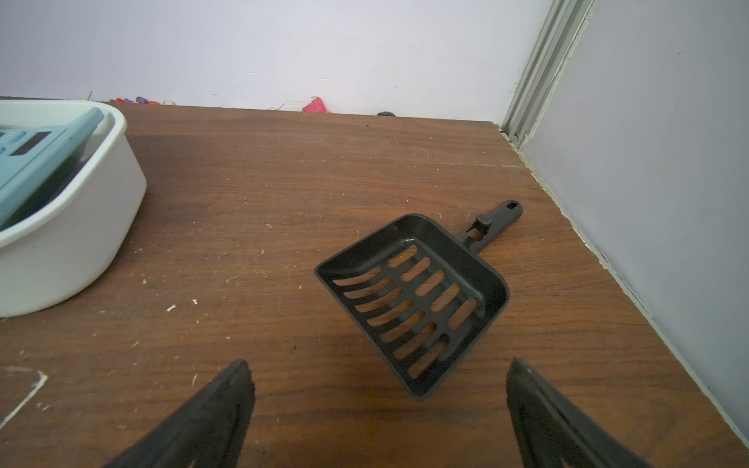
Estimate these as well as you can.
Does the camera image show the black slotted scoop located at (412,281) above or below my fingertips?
above
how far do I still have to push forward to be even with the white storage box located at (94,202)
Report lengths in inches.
3.8 in
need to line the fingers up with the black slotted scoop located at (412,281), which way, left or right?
right
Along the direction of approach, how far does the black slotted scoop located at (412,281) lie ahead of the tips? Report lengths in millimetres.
109 mm
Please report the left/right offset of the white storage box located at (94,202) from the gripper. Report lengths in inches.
7.3 in to the left
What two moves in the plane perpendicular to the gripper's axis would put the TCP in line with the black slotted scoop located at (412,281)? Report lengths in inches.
1.1 in to the right and 1.7 in down
